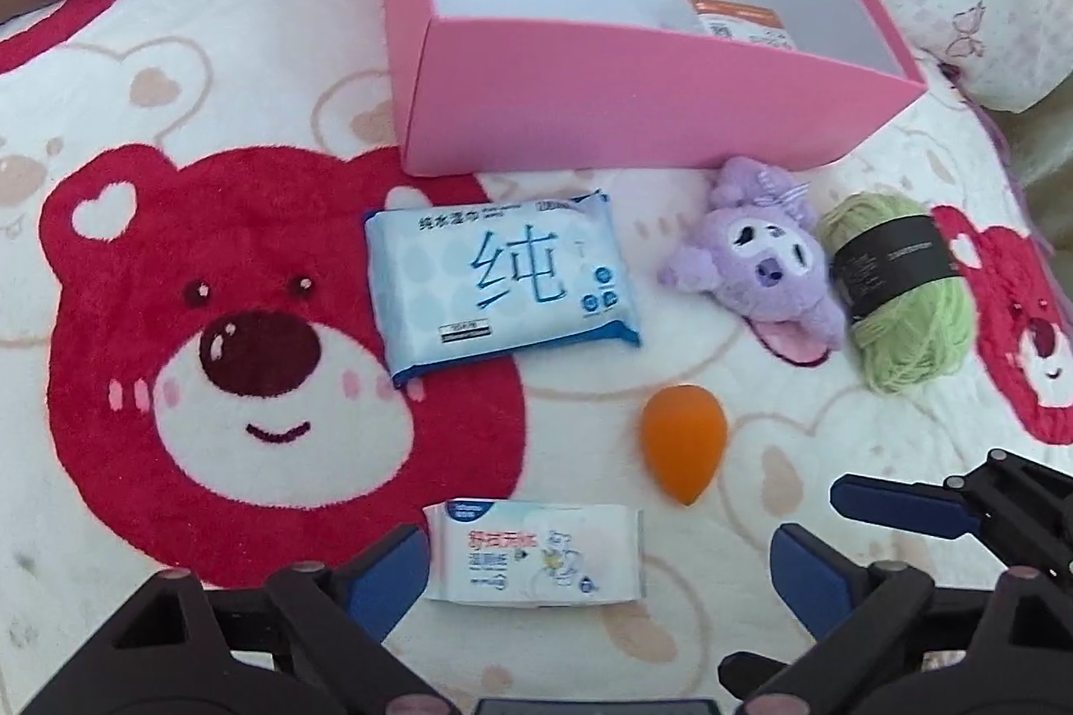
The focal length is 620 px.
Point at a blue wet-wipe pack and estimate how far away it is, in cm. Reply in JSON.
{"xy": [506, 282], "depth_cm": 27.2}
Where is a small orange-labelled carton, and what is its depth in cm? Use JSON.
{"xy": [740, 24], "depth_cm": 35.6}
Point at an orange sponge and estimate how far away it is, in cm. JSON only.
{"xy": [683, 442], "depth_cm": 27.0}
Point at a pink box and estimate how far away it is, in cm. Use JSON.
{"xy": [654, 89], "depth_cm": 25.8}
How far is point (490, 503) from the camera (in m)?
0.24
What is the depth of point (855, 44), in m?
0.33
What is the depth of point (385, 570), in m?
0.12
